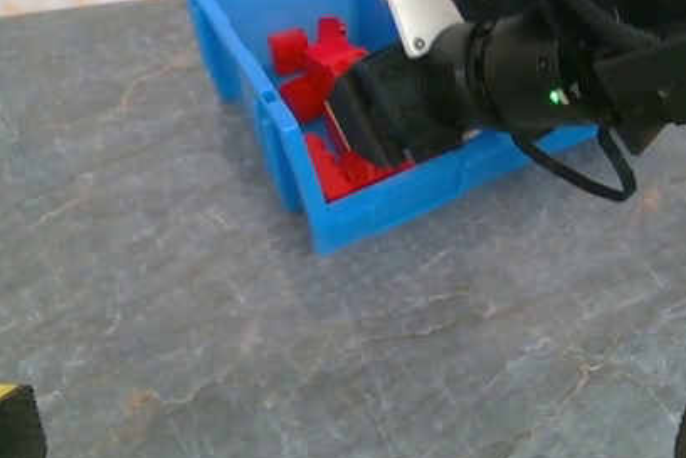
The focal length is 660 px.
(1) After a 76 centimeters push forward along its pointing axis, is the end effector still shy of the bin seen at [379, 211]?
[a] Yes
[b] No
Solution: b
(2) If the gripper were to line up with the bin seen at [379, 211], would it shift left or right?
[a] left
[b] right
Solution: b
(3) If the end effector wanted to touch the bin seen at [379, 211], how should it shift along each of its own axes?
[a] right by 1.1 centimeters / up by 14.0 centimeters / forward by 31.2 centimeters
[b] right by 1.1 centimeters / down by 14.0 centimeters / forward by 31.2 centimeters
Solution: b
